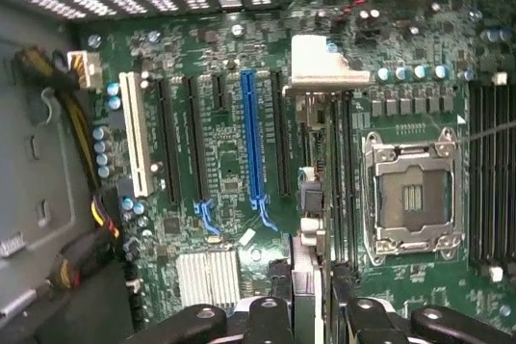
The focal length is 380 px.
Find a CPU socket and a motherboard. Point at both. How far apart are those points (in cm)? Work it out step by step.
CPU socket: pixel (410, 181), depth: about 28.1 cm
Motherboard: pixel (385, 107), depth: about 27.2 cm
Difference across the image: about 5.8 cm
Depth difference = 28.1 - 27.2 = 0.9 cm
Distance = sqrt(difference across the image^2 + depth difference^2) = sqrt(5.8^2 + 0.9^2) = 5.9 cm
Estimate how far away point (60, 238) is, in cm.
23.5
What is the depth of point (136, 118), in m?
0.258
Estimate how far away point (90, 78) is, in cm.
24.7
